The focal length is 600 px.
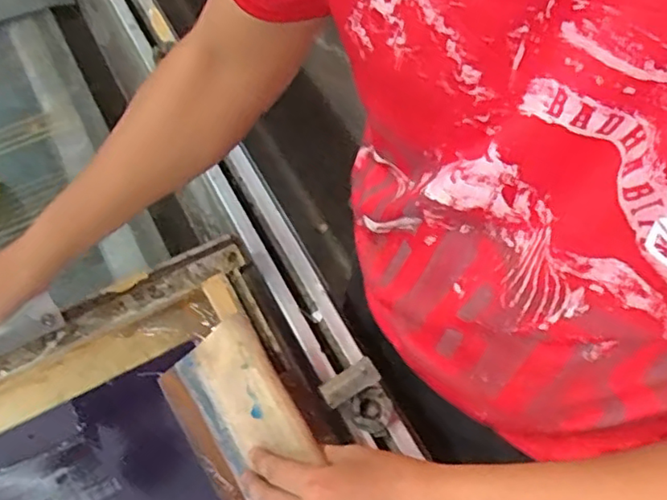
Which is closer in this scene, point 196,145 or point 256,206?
point 196,145

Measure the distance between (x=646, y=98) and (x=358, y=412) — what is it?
40.1 centimetres

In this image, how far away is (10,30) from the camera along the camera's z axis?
77.0cm

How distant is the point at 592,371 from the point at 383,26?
21.7cm

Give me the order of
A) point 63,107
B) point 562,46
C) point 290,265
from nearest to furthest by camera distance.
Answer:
point 562,46, point 290,265, point 63,107

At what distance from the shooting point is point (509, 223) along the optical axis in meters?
0.312

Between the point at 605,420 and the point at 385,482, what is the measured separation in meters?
0.146

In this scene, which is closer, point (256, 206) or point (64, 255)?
point (64, 255)

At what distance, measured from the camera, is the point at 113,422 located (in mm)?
536

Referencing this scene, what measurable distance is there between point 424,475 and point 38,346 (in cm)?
35.4

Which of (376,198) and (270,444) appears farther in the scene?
(270,444)

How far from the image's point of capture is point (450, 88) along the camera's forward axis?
0.950ft

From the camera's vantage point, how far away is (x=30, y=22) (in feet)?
2.566

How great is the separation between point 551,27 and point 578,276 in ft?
0.363

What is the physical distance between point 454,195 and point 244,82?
0.723 ft

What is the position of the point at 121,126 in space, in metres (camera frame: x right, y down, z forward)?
(-0.168, -0.098, 0.470)

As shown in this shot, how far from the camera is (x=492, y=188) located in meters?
0.295

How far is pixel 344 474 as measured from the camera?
0.430 metres

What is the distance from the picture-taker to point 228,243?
0.603m

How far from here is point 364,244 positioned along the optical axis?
0.466m

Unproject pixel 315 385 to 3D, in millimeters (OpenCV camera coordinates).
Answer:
(-17, 130, 573)

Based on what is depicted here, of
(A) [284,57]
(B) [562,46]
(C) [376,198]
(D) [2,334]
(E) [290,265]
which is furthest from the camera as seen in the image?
(E) [290,265]

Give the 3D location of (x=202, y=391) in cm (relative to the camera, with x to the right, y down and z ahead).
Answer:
(-11.5, 12.5, 52.0)
